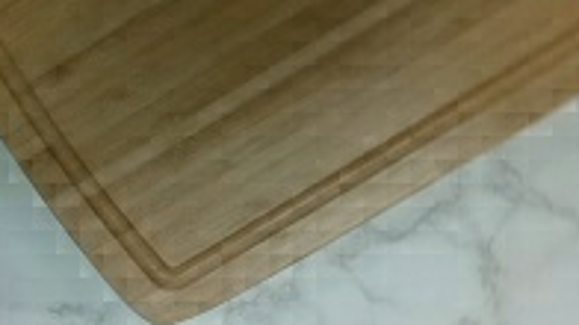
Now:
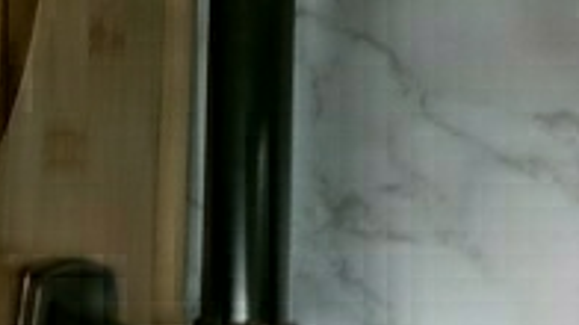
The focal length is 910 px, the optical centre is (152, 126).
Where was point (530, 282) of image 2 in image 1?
out of view
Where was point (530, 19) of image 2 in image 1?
[35, 248]
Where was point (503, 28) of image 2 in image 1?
[20, 256]
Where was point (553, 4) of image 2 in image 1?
[47, 236]
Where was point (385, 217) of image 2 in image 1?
out of view
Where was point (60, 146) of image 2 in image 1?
out of view
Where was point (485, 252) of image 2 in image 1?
out of view
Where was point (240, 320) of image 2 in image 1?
out of view
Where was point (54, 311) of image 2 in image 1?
out of view
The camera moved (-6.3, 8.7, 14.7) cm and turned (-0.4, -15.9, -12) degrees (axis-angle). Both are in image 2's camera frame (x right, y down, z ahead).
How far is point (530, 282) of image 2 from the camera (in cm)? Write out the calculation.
Match in image 1: out of view, so can't triangulate
Depth ≈ 27.2 cm
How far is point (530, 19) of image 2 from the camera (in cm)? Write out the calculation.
Match in image 1: (35, 248)
Lens distortion: small
With the camera's turn undone = (35, 248) rotated by (0.4, 15.9, 12) degrees = (265, 241)
Parallax in x = 265 - 530 = -265 px
Pixels from centre = 265 - 152 = 113 px
Depth = (focal length * move right - pixels from centre * move ahead) / parallax = (910 * (-6.3) - 113 * 14.7) / (-265) = (-5733 - 1661.1) / (-265) = -7394.1 / (-265) = 27.9 cm
